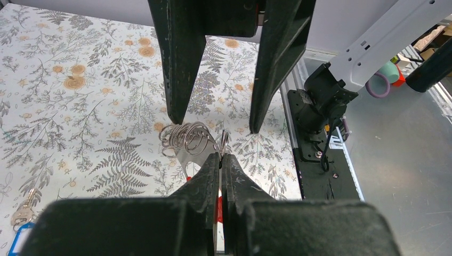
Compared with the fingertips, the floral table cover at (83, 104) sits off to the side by 285 millimetres to the left.
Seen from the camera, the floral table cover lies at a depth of 455 millimetres.
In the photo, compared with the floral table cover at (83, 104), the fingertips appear lower.
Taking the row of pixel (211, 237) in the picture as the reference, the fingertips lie above it.
